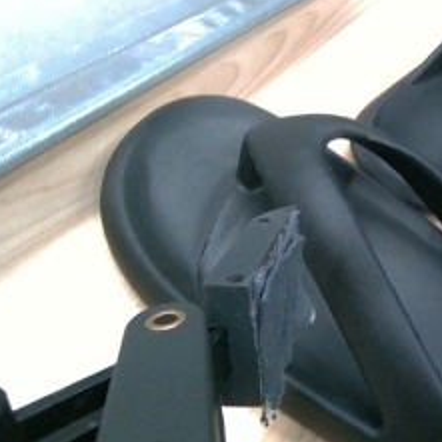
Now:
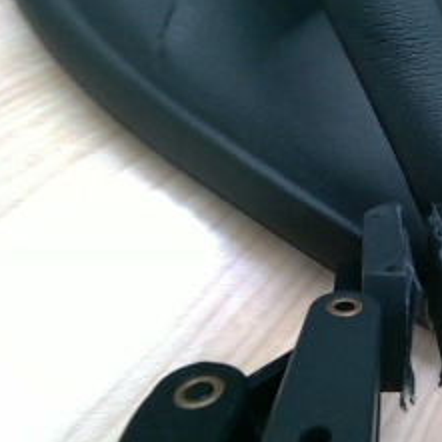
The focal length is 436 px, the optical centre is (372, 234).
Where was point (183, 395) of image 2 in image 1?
on the gripper
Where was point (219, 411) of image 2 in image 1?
on the gripper
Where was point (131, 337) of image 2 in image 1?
out of view
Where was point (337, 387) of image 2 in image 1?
on the gripper
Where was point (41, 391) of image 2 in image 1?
out of view
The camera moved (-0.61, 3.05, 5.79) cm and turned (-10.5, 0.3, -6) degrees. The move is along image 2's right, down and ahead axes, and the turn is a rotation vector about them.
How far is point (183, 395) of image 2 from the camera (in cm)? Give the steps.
Same point in image 1: it moves with the camera, so can't triangulate
Depth ≈ 5.8 cm
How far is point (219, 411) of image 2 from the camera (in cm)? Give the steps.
Same point in image 1: it moves with the camera, so can't triangulate
Depth ≈ 5.5 cm
